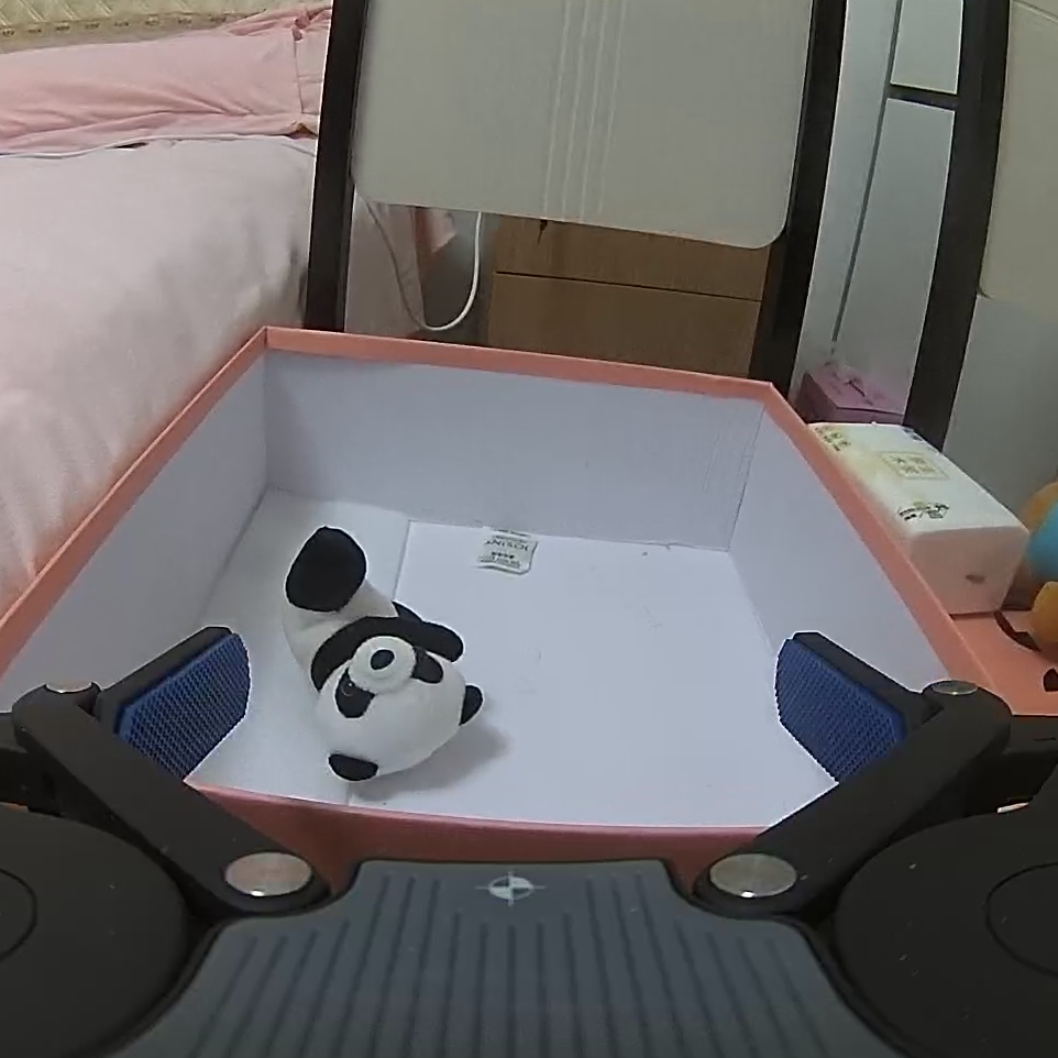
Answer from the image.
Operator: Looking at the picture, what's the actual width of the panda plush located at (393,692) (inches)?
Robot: around 2.3 in
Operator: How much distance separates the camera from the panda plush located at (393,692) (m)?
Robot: around 0.291 m
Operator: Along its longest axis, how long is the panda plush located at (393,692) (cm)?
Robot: around 9.9 cm
